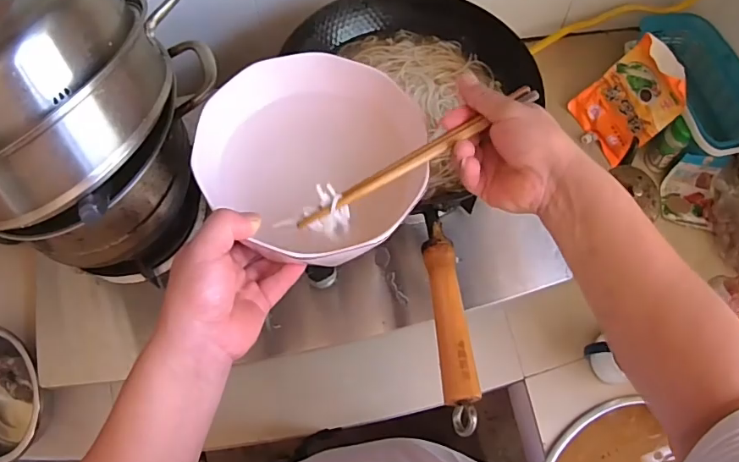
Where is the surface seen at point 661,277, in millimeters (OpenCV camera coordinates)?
(210, 39, 332)

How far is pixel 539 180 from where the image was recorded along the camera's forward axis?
392 millimetres

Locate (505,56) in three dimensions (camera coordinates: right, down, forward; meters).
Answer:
(0.173, -0.214, 0.609)

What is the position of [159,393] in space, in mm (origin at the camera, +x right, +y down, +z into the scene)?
(-144, 118, 331)

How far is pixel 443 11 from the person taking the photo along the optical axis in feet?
2.136

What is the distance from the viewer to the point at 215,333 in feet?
1.175

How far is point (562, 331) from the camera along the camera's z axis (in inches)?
28.91

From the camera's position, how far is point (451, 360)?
0.441m

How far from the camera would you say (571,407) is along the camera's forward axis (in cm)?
70.4

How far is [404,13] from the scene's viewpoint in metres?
0.672

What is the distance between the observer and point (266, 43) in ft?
2.628

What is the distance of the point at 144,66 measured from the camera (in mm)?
432

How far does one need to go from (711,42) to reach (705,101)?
0.142 m

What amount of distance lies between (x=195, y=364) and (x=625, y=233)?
32.2 cm
